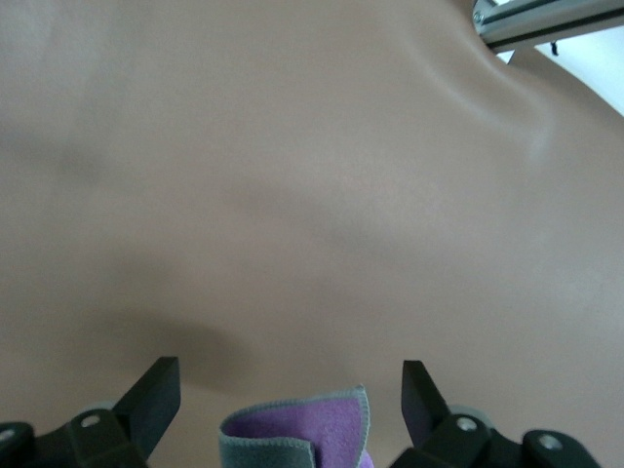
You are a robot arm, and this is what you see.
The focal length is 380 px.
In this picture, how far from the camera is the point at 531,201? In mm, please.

Its depth is about 548 mm.

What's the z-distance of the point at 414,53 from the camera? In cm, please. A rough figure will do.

Around 44 cm.

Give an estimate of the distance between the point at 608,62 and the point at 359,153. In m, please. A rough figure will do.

I'd say 0.36 m.

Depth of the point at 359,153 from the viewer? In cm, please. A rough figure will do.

Roughly 46 cm from the viewpoint.

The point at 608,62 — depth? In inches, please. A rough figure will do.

About 20 in from the camera.

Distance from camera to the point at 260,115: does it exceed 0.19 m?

yes

